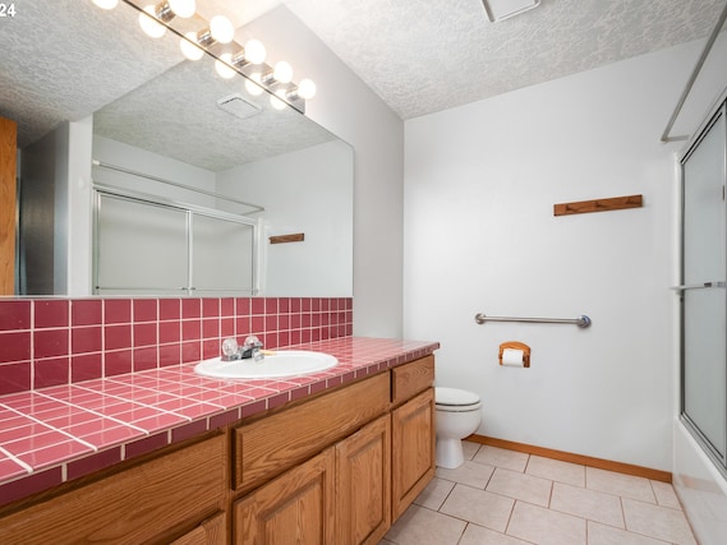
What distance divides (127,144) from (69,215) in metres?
0.29

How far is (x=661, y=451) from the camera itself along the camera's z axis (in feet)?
6.42

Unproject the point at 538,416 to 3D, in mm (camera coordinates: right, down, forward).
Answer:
(1088, 896, 2275)

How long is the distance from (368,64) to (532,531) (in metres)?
2.47

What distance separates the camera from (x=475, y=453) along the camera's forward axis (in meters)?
2.31

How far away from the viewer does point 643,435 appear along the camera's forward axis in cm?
200

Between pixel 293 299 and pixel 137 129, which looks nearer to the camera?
pixel 137 129

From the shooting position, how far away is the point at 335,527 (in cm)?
111

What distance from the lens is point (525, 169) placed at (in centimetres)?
235

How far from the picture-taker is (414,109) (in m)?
2.64

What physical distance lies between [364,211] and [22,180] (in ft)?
5.30

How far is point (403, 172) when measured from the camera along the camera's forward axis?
2798mm

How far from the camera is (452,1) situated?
1661 mm

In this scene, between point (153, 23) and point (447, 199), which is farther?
point (447, 199)

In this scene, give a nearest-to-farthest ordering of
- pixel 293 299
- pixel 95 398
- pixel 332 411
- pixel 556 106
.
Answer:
pixel 95 398 < pixel 332 411 < pixel 293 299 < pixel 556 106

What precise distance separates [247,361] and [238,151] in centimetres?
82

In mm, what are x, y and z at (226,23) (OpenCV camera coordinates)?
(-475, -868, 1288)

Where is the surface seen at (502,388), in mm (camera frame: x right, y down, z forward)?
(906, 755, 2382)

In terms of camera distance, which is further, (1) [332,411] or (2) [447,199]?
(2) [447,199]

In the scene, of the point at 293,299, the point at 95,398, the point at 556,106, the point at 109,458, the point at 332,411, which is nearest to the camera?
the point at 109,458

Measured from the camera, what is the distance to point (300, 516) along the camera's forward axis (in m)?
0.98

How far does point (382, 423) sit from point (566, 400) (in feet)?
4.68

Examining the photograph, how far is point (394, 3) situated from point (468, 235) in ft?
4.64
